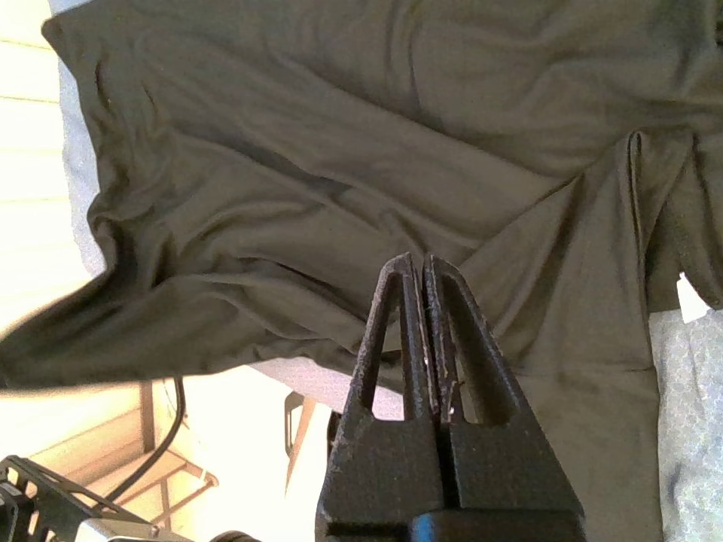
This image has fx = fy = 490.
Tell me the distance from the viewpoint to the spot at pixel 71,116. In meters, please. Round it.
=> about 0.60 m
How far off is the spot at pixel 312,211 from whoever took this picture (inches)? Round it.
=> about 16 in
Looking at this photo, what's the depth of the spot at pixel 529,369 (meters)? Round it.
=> about 0.33 m
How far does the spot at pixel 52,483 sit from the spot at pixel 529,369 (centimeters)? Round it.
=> about 63 cm
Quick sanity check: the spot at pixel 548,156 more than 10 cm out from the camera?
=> yes
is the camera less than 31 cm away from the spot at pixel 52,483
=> no
